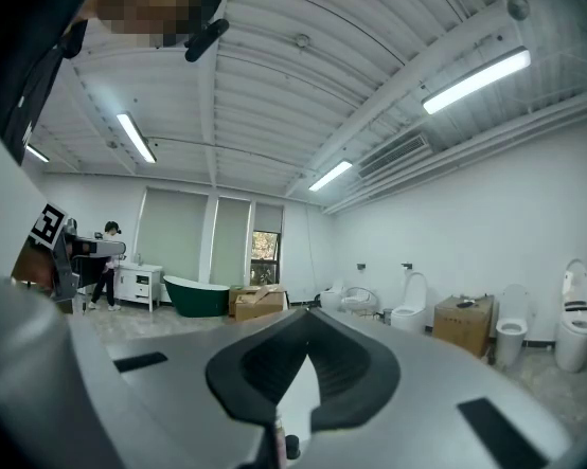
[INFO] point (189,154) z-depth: 250.2 centimeters
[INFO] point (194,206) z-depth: 341.8 centimeters
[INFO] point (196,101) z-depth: 144.7 centimeters
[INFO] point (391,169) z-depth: 218.0 centimeters
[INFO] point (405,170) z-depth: 202.2 centimeters
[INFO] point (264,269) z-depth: 411.4 centimeters
